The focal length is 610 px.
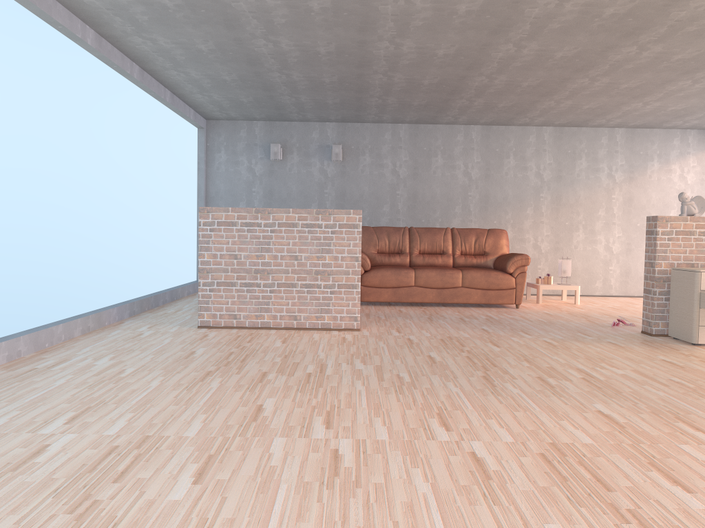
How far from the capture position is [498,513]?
1854 mm

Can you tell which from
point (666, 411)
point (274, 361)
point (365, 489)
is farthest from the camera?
point (274, 361)

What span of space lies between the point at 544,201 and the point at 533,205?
0.56 feet

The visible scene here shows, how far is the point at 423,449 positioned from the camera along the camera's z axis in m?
2.40

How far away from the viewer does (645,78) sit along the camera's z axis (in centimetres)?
615

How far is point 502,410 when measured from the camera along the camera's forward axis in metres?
2.97

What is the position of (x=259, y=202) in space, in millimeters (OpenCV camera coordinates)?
(-1352, -900, 8915)

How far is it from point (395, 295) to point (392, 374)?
3.57m

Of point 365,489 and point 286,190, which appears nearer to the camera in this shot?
point 365,489

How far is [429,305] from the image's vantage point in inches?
292

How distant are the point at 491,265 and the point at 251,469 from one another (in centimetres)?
612

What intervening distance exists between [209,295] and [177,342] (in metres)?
0.78

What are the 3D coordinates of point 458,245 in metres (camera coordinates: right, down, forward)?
(1.37, -0.24, 7.91)

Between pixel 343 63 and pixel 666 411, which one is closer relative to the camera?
pixel 666 411

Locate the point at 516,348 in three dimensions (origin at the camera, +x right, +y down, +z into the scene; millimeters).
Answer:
(1242, 643, 4617)

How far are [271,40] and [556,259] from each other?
221 inches

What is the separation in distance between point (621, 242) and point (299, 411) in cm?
746

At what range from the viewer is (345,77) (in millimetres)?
6319

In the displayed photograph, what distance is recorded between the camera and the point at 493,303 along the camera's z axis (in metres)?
7.25

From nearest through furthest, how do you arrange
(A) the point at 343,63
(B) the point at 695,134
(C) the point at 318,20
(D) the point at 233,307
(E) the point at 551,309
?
(C) the point at 318,20, (D) the point at 233,307, (A) the point at 343,63, (E) the point at 551,309, (B) the point at 695,134

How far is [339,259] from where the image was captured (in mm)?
5304

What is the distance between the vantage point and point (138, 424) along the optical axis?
264 centimetres

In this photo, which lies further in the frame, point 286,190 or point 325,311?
point 286,190
